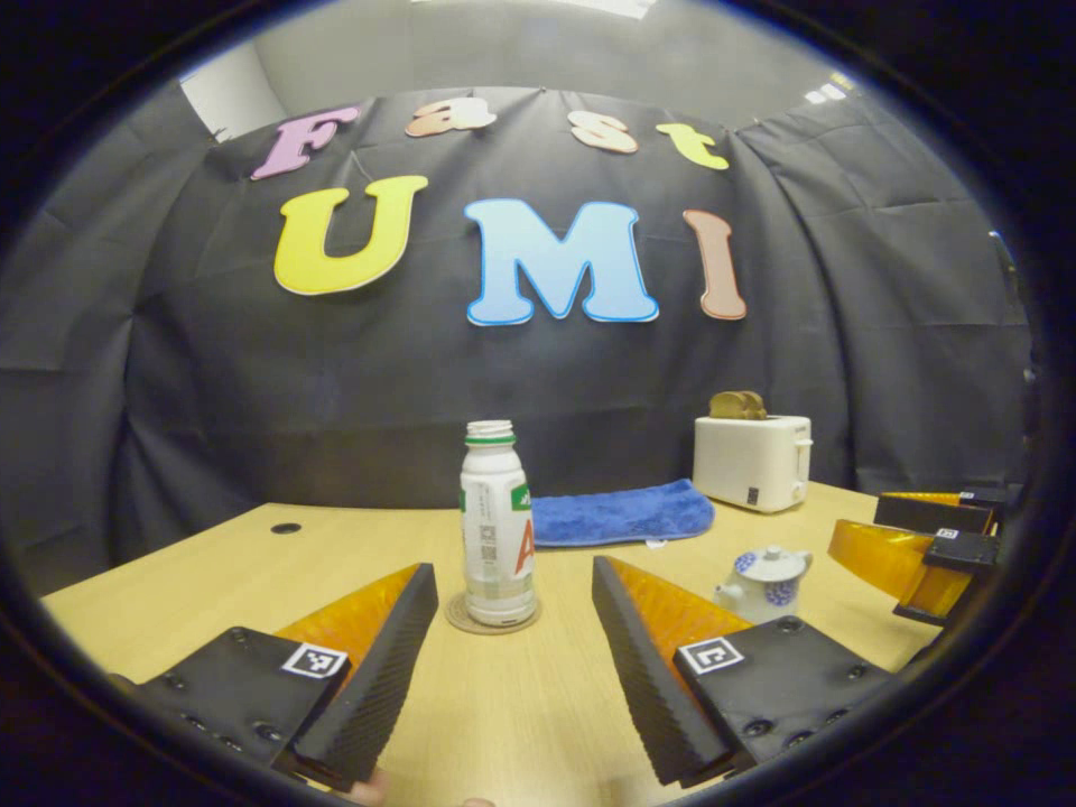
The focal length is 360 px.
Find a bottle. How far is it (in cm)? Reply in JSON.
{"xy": [495, 502], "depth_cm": 26.7}
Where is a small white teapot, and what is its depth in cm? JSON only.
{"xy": [754, 592], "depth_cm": 18.9}
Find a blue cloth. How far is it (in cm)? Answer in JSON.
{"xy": [665, 511], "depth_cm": 48.3}
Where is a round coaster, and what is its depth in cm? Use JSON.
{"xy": [455, 612], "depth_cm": 29.7}
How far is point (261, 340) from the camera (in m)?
0.611
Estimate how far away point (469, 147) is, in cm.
64.0
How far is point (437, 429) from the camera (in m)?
0.631
